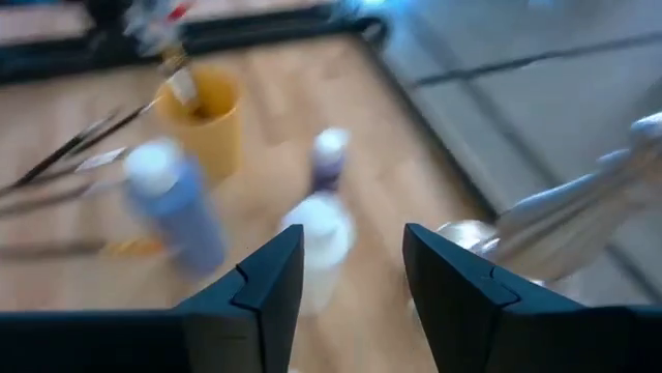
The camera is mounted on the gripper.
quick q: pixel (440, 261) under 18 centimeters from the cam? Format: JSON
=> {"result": true}
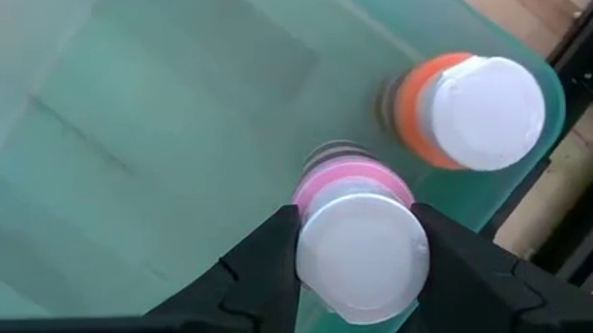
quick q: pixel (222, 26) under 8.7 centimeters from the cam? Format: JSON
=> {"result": false}
